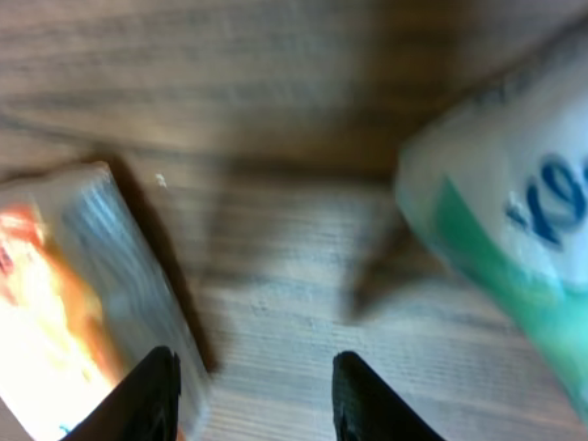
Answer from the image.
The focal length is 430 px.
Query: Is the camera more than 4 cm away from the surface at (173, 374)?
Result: Yes.
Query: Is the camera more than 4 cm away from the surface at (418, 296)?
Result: Yes.
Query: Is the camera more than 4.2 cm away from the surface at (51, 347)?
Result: Yes.
